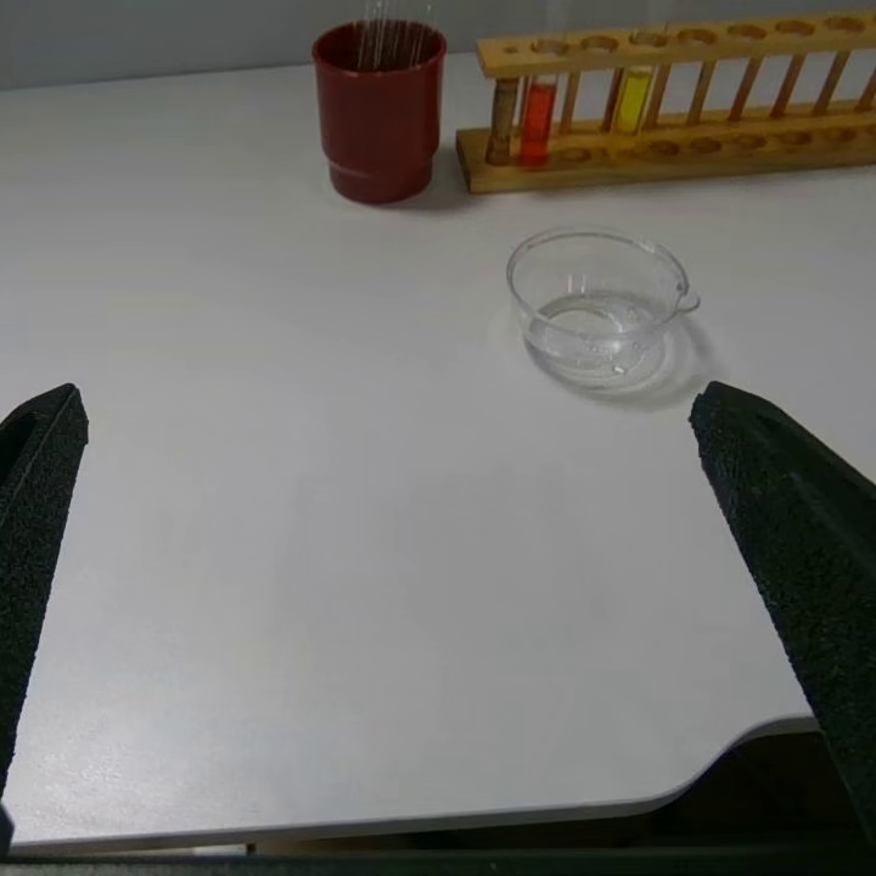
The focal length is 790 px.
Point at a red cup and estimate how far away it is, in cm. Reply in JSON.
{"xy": [381, 101], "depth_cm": 46.1}
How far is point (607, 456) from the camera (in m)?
0.361
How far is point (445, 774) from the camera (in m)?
0.273
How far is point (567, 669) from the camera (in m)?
0.295
